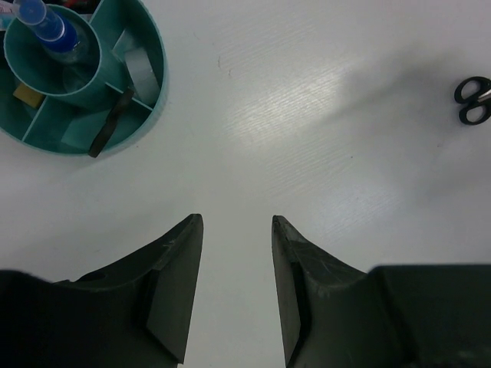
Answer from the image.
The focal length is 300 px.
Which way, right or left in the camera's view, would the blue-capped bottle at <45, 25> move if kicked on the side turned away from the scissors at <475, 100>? right
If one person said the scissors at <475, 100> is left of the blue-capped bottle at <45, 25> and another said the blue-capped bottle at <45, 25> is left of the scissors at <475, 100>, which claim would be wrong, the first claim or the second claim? the first claim
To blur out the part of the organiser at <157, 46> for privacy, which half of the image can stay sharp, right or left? right
